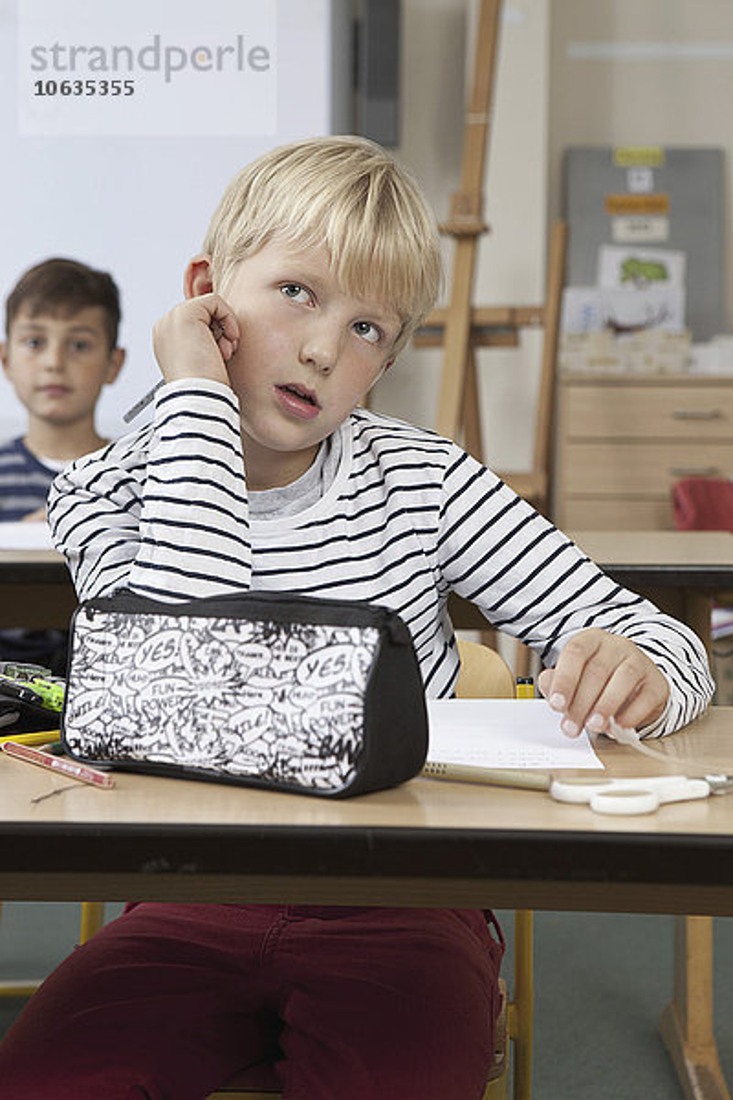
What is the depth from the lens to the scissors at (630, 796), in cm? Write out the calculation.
Opposite edges: (551, 798), (711, 794)
Actual size across the view ~ 7.6 cm
Size in pixels = sqrt((711 - 551)**2 + (798 - 794)**2) = 160 px
Focal length ~ 2200 px
Distance = focal length * actual size / size in pixels = 2200 * 7.6 / 160 = 104.5 cm
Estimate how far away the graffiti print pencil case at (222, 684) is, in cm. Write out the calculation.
Opposite edges: (68, 670), (428, 716)
Actual size across the view ~ 17.5 cm
Size in pixels = sqrt((428 - 68)**2 + (716 - 670)**2) = 363 px
Distance = focal length * actual size / size in pixels = 2200 * 17.5 / 363 = 106.1 cm
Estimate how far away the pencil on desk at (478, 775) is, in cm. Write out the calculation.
Opposite edges: (422, 771), (550, 783)
Actual size across the view ~ 6.3 cm
Size in pixels = sqrt((550 - 422)**2 + (783 - 771)**2) = 129 px
Distance = focal length * actual size / size in pixels = 2200 * 6.3 / 129 = 107.4 cm
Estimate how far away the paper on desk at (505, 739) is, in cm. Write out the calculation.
Opposite edges: (428, 738), (589, 738)
Actual size across the view ~ 8.4 cm
Size in pixels = 589 - 428 = 161 px
Distance = focal length * actual size / size in pixels = 2200 * 8.4 / 161 = 114.8 cm
